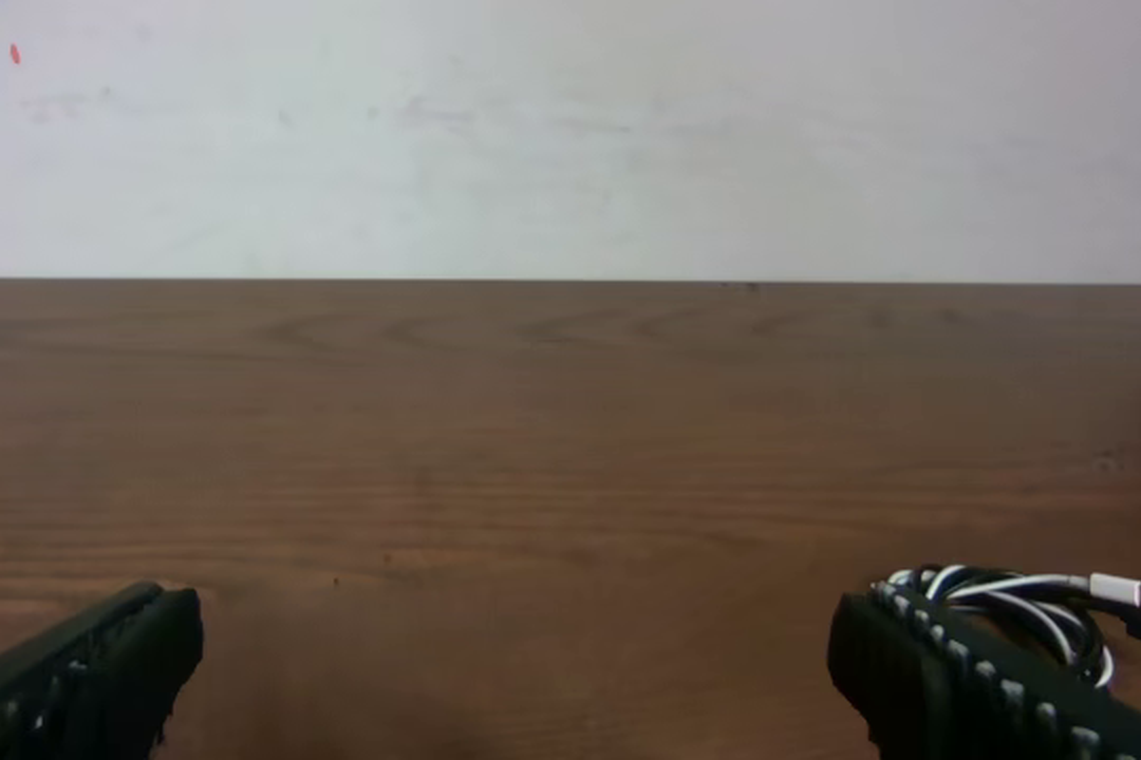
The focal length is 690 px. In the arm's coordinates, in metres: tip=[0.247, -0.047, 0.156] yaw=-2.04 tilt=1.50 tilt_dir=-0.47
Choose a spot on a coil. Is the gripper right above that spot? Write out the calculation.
Coil: pixel (1023, 602)
Going straight down, the gripper lands: below the picture
Gap right in the picture ≈ 0.249 m
Gap up in the picture ≈ 0.157 m
Picture right, in the arm's axes = (cos(yaw), sin(yaw)) = (cos(-2.04), sin(-2.04)) = (-0.452, -0.892)
Picture up, in the arm's axes = (-sin(yaw), cos(yaw)) = (0.892, -0.452)
Move = gap right × picture right + gap up × picture up = 0.249 × (-0.452, -0.892) + 0.157 × (0.892, -0.452) = (0.027, -0.293) m
Goal = tip + move = (0.247, -0.047) + (0.027, -0.293) = (0.274, -0.340) m
Distance to move = √(0.027² + (-0.293)²) = 0.294 m
Lined up (within 0.02 m)? 0.294 ≥ 0.02, so no
